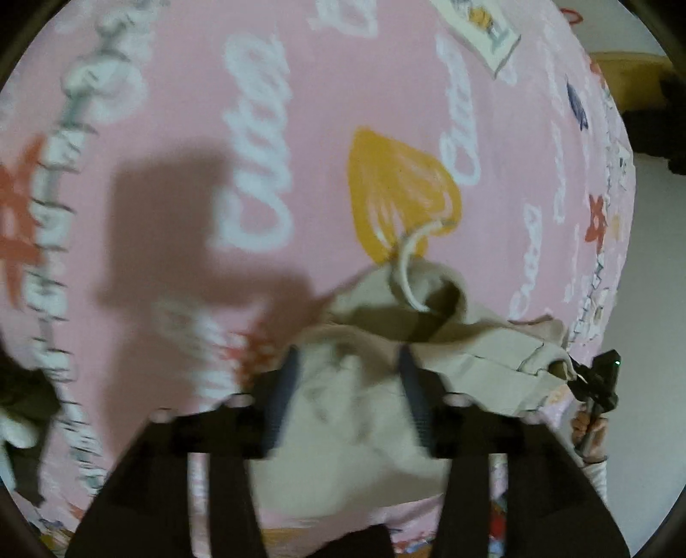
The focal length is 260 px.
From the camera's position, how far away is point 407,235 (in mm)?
222

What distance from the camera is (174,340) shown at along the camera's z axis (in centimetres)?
17.4

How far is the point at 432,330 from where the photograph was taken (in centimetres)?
23.4

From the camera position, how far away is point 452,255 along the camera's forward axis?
0.814 feet

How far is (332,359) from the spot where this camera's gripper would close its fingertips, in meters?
0.051

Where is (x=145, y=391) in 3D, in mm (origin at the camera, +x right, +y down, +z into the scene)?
(-177, 94, 173)

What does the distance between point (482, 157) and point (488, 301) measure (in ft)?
0.555

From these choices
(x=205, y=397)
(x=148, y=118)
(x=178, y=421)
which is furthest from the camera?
(x=205, y=397)

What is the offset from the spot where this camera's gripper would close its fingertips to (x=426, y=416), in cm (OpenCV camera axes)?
(2.7, 0.8, -5.4)

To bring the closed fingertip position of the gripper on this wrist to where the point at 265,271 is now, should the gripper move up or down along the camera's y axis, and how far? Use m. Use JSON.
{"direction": "up", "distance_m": 0.045}

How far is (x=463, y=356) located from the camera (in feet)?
0.717

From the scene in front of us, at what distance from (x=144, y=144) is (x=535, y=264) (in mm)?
464

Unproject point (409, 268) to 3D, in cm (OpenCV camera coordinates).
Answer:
(5.4, -1.4, 21.9)

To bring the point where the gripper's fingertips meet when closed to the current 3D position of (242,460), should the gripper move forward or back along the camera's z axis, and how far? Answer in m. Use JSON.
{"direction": "back", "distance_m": 0.076}

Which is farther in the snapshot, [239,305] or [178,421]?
[239,305]

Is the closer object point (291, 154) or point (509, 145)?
point (291, 154)

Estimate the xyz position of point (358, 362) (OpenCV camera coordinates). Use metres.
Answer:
(0.010, 0.052, 0.177)

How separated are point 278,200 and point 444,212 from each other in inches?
5.93

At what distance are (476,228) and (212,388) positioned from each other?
0.300m

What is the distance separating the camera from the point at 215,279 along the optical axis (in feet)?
0.572

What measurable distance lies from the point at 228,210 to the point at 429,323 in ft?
0.627

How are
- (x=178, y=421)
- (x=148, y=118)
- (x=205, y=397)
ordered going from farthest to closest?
(x=205, y=397)
(x=148, y=118)
(x=178, y=421)

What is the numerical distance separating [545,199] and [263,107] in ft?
1.240

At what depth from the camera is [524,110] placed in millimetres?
235

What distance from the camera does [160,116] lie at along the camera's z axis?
0.400 feet

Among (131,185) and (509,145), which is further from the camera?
(509,145)

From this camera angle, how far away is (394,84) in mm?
175
